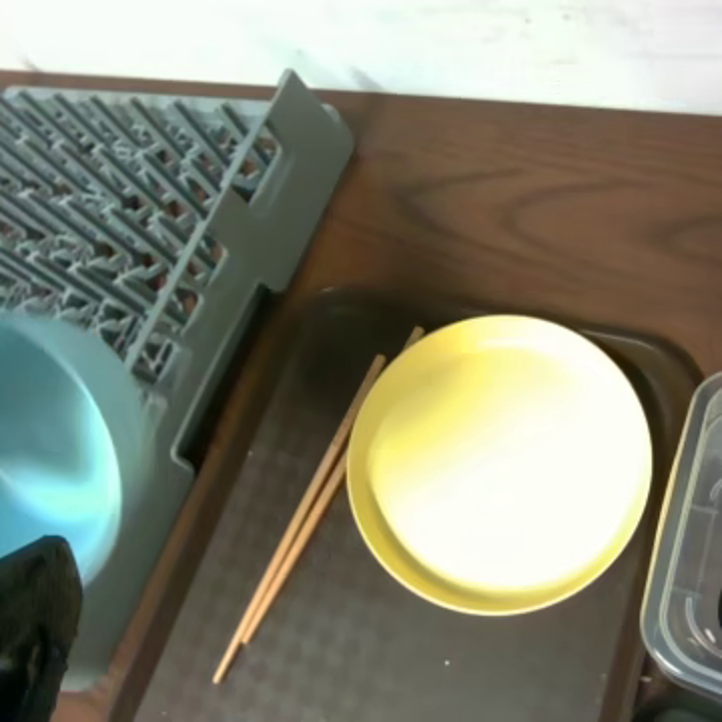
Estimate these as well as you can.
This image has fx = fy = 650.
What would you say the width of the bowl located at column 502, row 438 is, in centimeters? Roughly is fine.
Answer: 18
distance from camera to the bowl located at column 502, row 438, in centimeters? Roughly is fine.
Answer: 41
